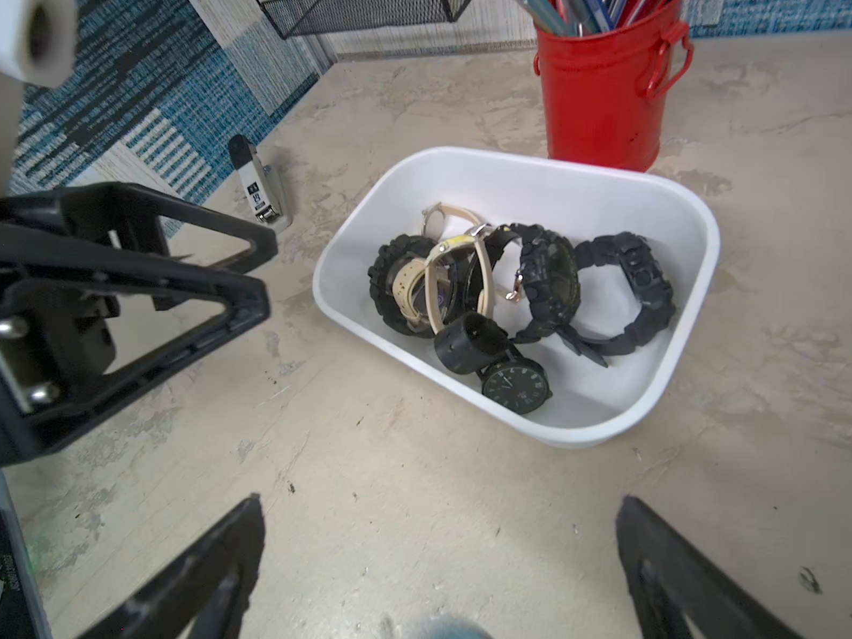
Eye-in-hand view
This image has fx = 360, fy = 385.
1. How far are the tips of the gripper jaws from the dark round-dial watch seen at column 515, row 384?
About 134 mm.
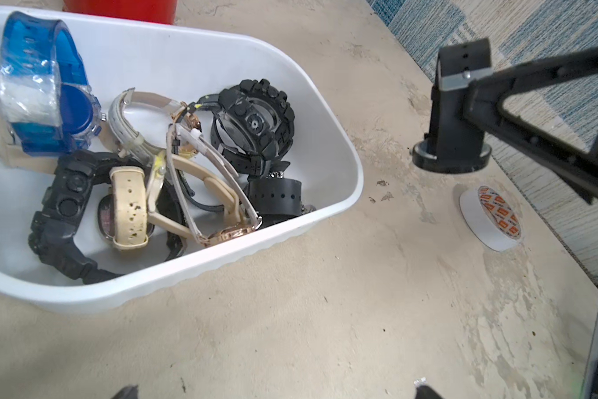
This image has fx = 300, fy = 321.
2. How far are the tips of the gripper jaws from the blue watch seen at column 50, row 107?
About 152 mm.
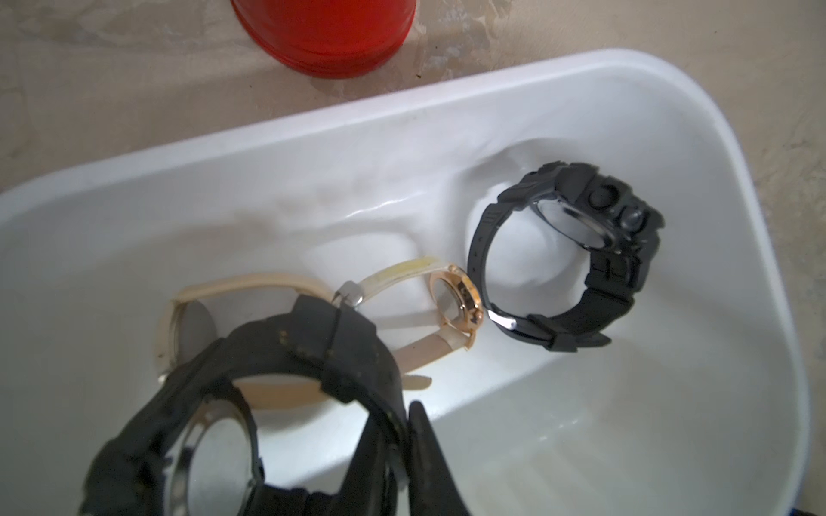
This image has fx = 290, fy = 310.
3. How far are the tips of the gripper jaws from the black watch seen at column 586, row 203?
About 100 mm.
